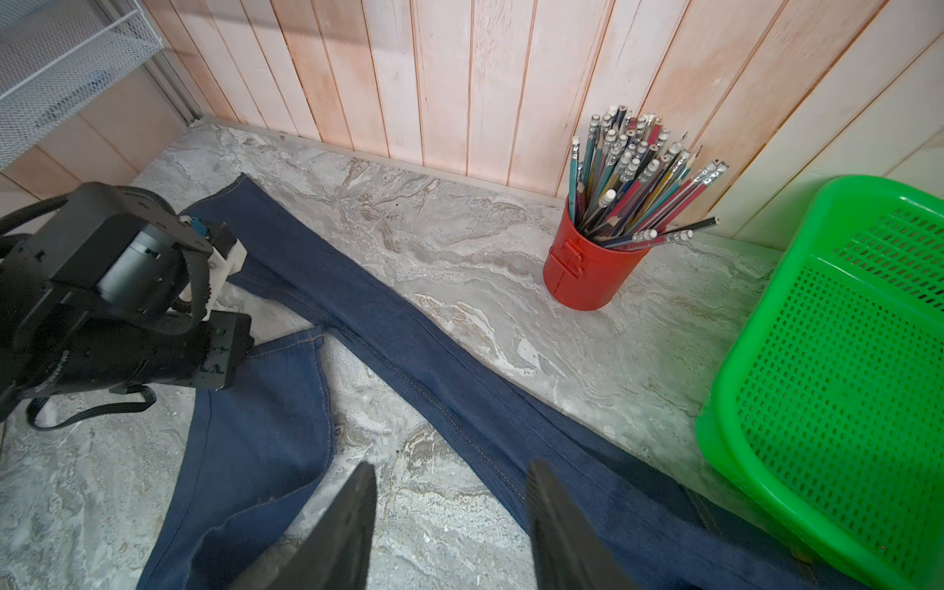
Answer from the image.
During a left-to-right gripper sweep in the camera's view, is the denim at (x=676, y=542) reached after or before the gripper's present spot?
After.

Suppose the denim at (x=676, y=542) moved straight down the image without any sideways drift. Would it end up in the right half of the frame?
Yes.

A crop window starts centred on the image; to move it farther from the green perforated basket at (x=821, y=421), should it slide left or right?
Left.

